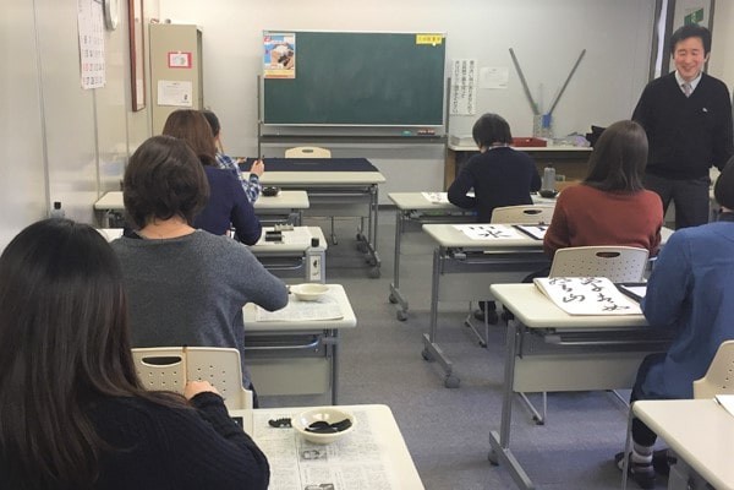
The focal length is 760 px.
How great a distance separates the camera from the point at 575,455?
300cm

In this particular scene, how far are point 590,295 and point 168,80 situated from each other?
197 inches

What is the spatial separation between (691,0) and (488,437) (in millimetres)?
6050

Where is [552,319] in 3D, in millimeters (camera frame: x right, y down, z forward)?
(594, 237, 2422)

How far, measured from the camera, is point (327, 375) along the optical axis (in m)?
2.57

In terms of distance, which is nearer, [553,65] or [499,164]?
[499,164]

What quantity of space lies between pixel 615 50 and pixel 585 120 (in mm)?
809

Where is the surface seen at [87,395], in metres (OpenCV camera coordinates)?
(-0.38, 0.20, 1.03)

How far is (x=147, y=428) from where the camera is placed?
1.03 m

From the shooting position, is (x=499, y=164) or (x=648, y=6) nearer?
(x=499, y=164)

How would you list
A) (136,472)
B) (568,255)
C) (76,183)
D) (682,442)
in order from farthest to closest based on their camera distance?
(76,183), (568,255), (682,442), (136,472)

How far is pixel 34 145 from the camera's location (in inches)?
120

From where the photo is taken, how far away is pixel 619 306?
8.27ft

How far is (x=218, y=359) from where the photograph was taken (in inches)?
72.6

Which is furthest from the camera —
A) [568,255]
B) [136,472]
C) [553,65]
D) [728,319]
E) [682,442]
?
[553,65]

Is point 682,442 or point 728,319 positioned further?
point 728,319

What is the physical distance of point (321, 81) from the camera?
7680 millimetres

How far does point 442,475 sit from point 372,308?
210cm

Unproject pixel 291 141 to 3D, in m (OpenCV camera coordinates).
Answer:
(-0.79, -1.08, 7.92)

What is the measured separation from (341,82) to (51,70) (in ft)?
15.1

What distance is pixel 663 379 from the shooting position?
2400 mm

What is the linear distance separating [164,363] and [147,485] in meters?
0.81

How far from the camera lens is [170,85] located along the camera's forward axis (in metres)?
6.64
